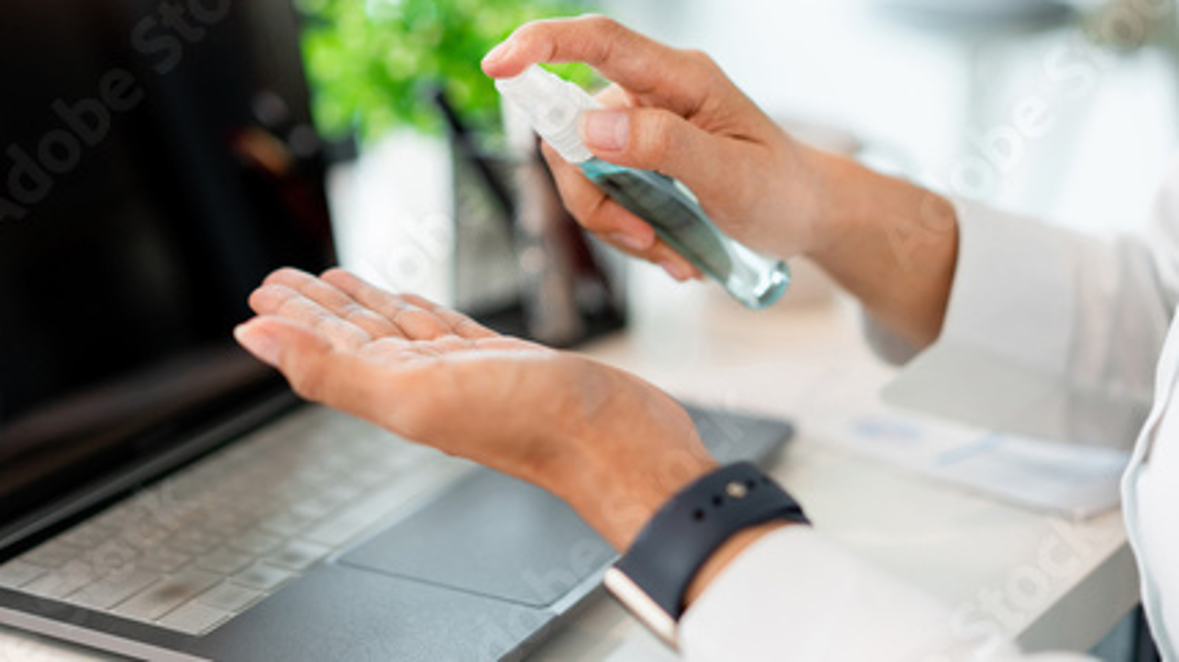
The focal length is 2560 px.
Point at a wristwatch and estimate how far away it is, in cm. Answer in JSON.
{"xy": [693, 542], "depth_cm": 86.6}
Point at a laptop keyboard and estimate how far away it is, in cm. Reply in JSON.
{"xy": [234, 526], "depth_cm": 102.2}
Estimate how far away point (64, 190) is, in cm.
106.2
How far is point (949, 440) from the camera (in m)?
1.13
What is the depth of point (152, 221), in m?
1.10
